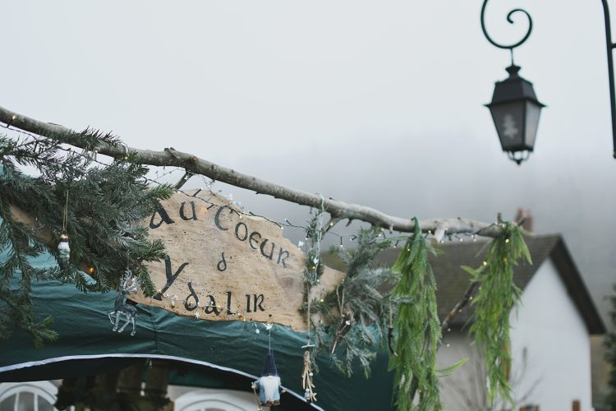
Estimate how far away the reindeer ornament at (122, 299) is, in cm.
339.8
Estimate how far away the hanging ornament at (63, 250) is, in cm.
286.9
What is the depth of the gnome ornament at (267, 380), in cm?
398.0
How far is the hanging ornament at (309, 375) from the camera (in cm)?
427.7
